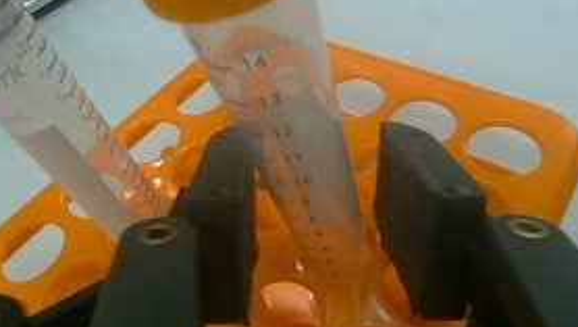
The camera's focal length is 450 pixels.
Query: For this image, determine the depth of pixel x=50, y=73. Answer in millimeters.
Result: Along the camera's viewing axis, pixel x=50, y=73 is 79 mm out.
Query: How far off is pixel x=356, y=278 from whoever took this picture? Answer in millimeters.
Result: The z-distance from the camera to pixel x=356, y=278 is 92 mm.
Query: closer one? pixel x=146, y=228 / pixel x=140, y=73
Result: Weighing pixel x=146, y=228 against pixel x=140, y=73 for camera distance, the nearer is pixel x=146, y=228.
